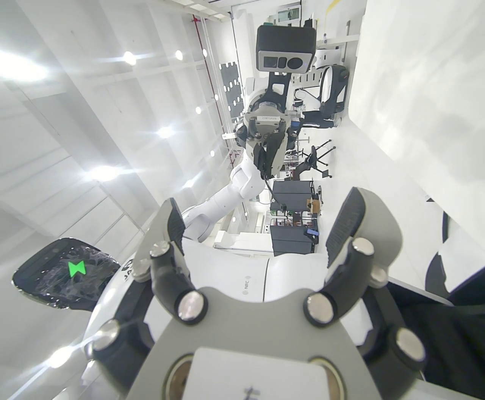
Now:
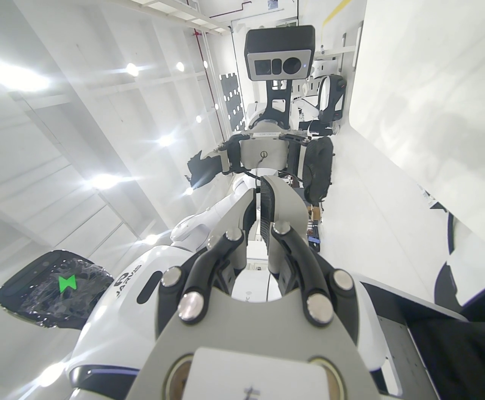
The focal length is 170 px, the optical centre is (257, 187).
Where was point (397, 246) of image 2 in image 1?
hidden
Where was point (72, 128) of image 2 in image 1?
[70, 119]
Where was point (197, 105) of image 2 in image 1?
[196, 95]
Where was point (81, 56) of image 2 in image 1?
[77, 44]
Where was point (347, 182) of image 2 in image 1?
[347, 175]
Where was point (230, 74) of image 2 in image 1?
[230, 63]
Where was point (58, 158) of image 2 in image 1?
[57, 149]
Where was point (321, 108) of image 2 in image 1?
[323, 100]
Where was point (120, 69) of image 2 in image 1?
[117, 57]
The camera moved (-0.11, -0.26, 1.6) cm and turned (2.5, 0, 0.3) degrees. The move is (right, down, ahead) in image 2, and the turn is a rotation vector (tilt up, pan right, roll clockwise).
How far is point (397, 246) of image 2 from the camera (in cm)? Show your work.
Match in image 1: hidden, so can't triangulate
Estimated depth: about 139.9 cm
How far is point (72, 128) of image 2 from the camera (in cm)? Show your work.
Match in image 1: (70, 119)
Lens distortion: small
Corrected for the turn = (70, 119) rotated by (-2.5, 0, -0.3) degrees = (73, 128)
Shift in x = 73 - 72 = 1 px, too small to triangulate
Estimated depth: about 304.0 cm
